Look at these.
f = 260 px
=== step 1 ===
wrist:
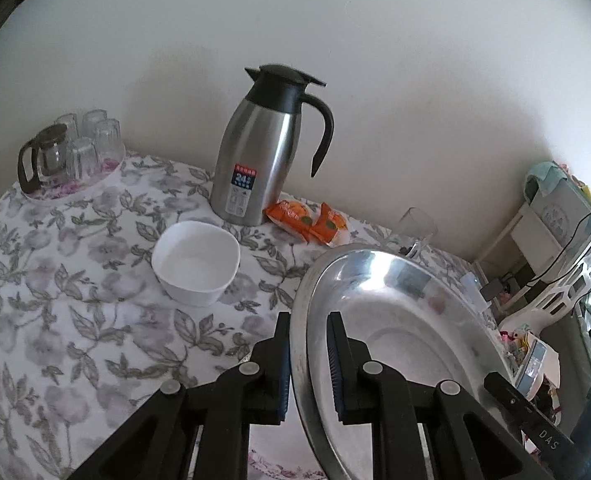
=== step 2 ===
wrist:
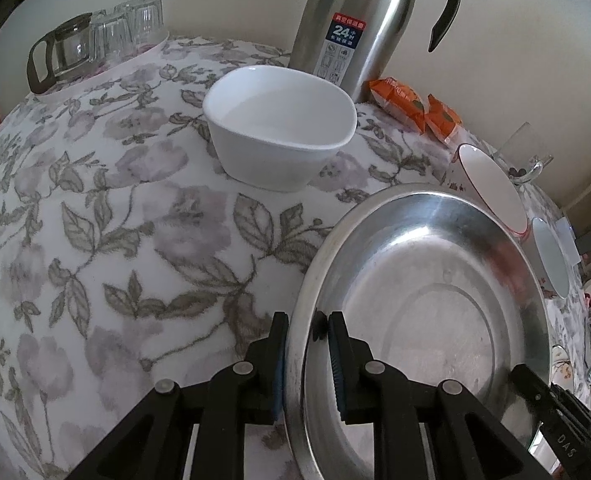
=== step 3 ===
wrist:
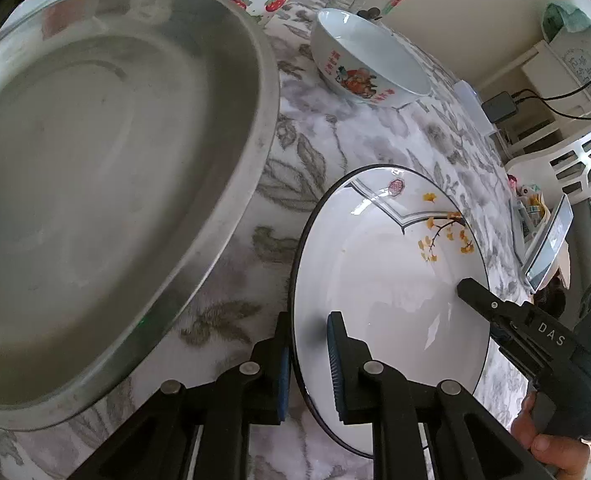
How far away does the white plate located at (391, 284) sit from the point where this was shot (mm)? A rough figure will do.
Approx. 153 millimetres
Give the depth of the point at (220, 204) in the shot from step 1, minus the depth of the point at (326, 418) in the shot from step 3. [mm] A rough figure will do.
340 millimetres
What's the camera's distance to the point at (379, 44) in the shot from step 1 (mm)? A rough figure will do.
Approx. 370 millimetres
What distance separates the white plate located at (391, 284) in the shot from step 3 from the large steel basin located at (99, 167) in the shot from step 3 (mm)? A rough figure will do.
Approx. 184 millimetres
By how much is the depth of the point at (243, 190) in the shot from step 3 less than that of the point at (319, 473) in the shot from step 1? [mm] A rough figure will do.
122 millimetres
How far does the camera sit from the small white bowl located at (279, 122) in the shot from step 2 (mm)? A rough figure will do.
Approx. 231 millimetres
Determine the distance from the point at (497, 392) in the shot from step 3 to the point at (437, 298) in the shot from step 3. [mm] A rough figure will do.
Approx. 187 millimetres
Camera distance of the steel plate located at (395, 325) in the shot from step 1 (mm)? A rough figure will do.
Approx. 171 millimetres
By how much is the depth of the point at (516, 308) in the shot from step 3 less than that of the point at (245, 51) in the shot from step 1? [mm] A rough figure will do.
277 millimetres
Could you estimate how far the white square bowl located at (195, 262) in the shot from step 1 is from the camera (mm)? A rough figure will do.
Approx. 360 millimetres
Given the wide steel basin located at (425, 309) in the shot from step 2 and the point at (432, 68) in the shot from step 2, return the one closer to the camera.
The wide steel basin located at (425, 309) in the shot from step 2
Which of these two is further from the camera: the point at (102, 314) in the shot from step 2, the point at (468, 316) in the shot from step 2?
The point at (468, 316) in the shot from step 2
